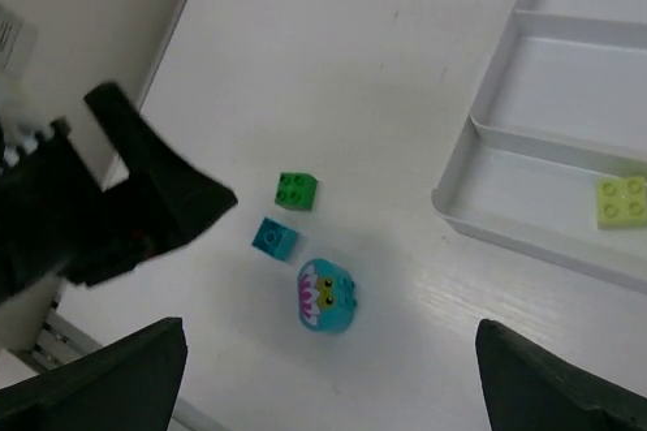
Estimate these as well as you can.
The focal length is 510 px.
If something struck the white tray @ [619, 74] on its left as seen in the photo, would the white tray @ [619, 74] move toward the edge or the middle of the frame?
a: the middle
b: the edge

b

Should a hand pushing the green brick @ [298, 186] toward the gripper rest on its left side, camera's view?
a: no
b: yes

b

